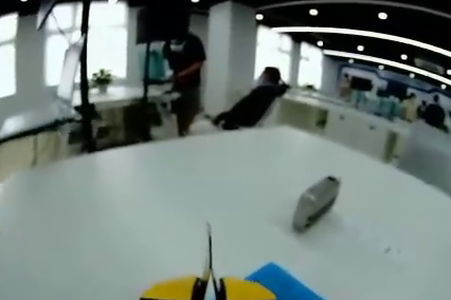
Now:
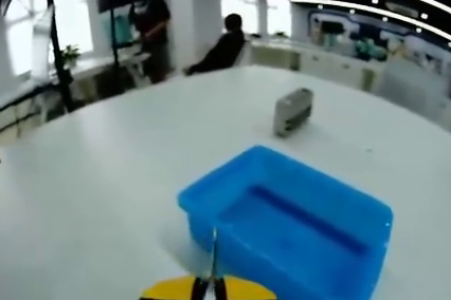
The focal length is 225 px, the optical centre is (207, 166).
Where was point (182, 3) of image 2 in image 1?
[219, 46]
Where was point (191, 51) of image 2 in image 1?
[222, 95]
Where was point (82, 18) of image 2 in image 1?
[119, 43]
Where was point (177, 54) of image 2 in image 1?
[208, 96]
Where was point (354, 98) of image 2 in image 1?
[380, 176]
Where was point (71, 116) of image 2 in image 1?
[90, 158]
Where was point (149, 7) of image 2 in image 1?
[185, 47]
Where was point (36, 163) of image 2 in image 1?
[42, 208]
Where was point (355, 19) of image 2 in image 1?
[383, 75]
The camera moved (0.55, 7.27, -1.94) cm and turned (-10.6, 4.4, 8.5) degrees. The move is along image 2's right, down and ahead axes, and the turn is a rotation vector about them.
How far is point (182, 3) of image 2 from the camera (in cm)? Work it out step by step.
In image 1: (219, 46)
Lens distortion: too large to triangulate
Depth ≈ 300.8 cm
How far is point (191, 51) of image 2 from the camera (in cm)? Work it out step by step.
In image 1: (222, 95)
Lens distortion: too large to triangulate
Depth ≈ 342.7 cm
